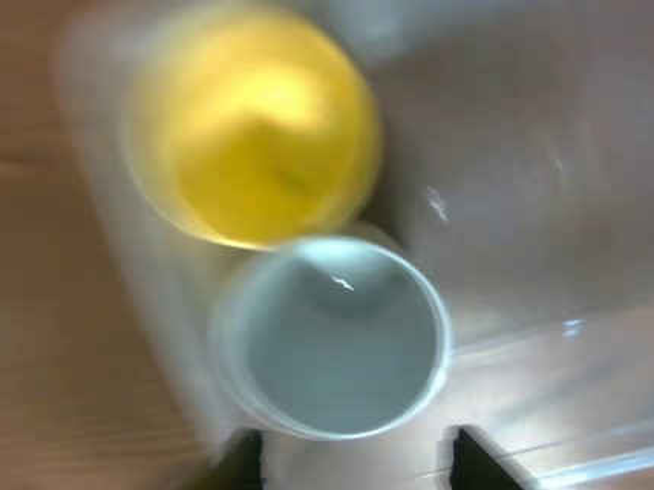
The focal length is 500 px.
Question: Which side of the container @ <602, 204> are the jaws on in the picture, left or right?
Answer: left

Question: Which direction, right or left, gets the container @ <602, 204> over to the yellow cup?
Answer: left

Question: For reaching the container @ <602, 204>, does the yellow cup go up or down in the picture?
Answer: down

